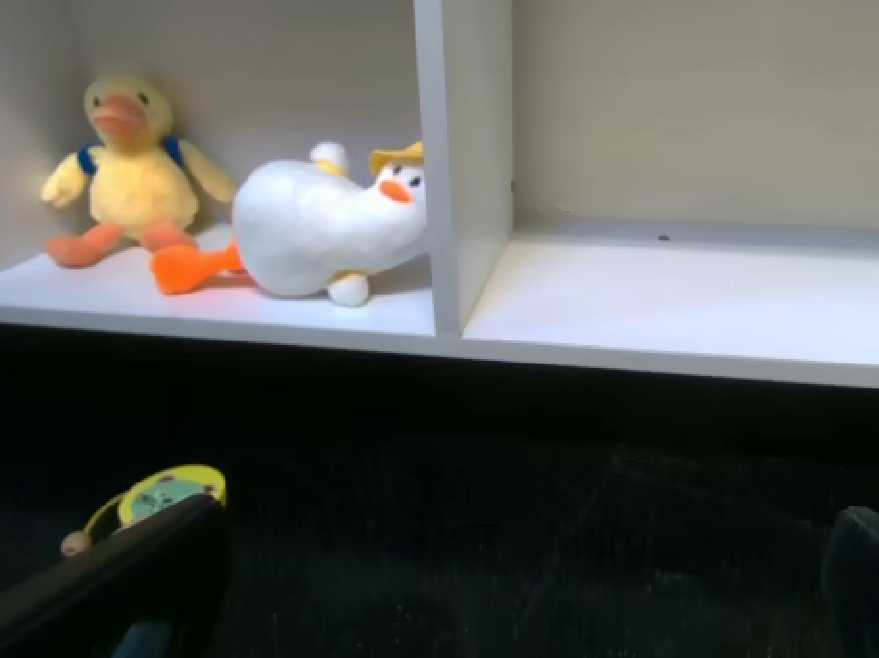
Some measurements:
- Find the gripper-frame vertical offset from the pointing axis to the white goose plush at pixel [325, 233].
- Down by 4.5 centimetres.
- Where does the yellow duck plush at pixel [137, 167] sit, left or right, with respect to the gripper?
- Left.
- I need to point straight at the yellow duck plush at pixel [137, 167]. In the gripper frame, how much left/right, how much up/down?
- Left by 26.8 centimetres / down by 3.5 centimetres.
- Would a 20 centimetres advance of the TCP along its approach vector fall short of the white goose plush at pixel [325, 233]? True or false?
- True.
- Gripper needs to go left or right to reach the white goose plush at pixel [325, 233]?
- Left.
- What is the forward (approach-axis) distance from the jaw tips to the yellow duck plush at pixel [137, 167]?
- About 33.6 centimetres.
